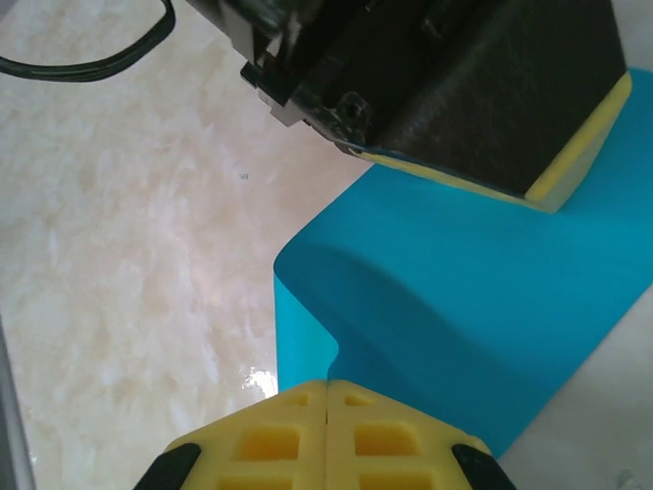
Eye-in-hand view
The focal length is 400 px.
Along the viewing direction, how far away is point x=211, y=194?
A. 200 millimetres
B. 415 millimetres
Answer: A.
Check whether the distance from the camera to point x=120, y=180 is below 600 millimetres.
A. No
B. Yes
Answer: B.
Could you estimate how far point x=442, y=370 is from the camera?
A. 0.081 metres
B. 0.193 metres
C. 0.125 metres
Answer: C.
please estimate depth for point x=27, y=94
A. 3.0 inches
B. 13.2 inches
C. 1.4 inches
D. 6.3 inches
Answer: B.
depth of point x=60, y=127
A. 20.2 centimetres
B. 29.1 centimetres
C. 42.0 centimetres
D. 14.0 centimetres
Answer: B.
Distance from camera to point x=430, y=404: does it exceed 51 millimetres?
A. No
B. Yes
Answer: B.
